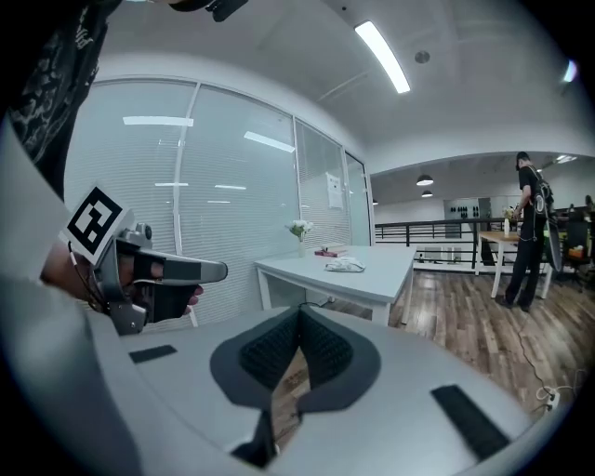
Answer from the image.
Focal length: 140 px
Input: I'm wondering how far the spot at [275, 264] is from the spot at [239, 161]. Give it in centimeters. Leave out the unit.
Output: 91
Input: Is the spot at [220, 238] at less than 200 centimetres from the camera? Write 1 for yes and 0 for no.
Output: 1
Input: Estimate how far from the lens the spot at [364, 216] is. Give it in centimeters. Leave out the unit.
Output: 271
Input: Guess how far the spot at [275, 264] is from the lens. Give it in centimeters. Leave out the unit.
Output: 96
